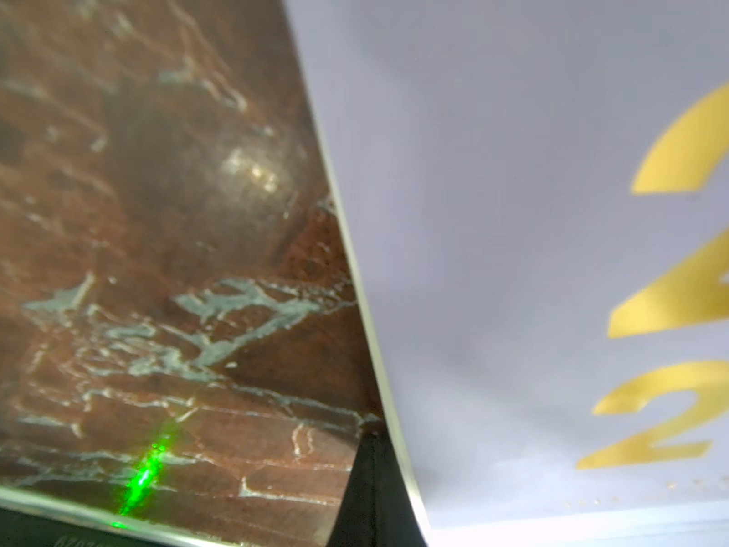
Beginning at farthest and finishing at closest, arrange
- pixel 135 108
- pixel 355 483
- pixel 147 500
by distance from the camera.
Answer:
1. pixel 147 500
2. pixel 355 483
3. pixel 135 108

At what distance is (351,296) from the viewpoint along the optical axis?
0.219 feet

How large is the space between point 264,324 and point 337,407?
0.107 feet

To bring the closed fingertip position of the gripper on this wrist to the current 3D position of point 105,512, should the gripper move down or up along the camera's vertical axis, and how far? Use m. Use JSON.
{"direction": "down", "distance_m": 0.036}

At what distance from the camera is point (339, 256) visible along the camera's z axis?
2.43 inches

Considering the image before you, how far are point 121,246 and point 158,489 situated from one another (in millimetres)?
96

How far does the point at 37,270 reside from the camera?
0.214ft

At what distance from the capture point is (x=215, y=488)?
11.2 centimetres

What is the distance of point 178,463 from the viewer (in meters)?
0.103

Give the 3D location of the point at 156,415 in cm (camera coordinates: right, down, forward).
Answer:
(-5.9, 3.8, 9.0)

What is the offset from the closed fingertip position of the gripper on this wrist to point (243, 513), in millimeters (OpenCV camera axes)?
(-50, 37, 26)

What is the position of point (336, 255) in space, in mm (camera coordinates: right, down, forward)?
(-6, -3, 62)

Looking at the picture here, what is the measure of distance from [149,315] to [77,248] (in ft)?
0.058

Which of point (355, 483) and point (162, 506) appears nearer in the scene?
point (355, 483)

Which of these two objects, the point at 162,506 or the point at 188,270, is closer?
the point at 188,270

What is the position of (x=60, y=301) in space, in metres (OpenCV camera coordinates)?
(-0.066, 0.006, 0.069)

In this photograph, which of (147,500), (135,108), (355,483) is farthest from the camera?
(147,500)

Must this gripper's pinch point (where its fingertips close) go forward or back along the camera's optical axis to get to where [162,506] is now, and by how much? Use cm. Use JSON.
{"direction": "forward", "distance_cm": 2.3}

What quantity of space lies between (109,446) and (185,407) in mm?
35

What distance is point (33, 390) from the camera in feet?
0.278

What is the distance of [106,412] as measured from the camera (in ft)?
0.294

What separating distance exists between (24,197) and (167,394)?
52mm

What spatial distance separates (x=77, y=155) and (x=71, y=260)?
0.022 metres

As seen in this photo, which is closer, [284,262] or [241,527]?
[284,262]

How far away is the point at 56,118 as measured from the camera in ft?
0.164

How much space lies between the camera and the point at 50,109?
4.9 cm

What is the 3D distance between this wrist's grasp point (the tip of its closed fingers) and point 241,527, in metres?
0.079
